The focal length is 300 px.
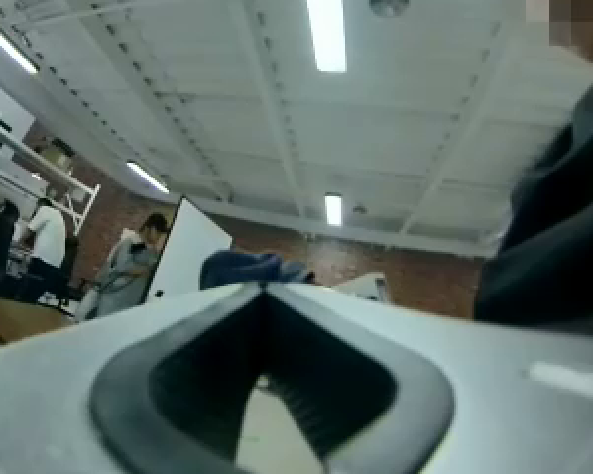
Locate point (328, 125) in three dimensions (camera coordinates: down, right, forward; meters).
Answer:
(-1.071, 0.337, 2.823)

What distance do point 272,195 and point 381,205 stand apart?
174.6 cm

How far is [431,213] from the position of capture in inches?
171.15

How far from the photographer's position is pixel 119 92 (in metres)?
2.774

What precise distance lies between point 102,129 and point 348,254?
433.7 cm

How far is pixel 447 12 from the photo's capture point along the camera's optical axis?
1.398 metres

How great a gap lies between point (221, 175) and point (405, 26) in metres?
3.673

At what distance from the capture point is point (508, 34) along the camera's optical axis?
136.8 centimetres

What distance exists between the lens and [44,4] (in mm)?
1535

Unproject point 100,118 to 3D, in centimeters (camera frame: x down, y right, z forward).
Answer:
(-160.1, -287.0, 352.9)

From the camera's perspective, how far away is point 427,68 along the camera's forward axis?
187.1 cm

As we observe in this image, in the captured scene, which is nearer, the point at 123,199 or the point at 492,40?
the point at 492,40

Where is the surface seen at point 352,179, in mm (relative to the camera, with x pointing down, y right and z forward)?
(-722, 731, 3881)

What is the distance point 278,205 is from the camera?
16.414ft

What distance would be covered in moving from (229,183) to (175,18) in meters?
3.319

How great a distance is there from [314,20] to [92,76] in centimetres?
284.6

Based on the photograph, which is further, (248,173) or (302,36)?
(248,173)

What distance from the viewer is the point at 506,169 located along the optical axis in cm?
292.4

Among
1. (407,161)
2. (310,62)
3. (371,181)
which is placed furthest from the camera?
(371,181)

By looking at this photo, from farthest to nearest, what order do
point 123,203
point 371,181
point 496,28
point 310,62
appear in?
point 123,203
point 371,181
point 310,62
point 496,28

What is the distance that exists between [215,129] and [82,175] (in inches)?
111.54

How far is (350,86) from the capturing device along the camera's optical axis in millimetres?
2205

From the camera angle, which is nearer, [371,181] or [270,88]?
[270,88]
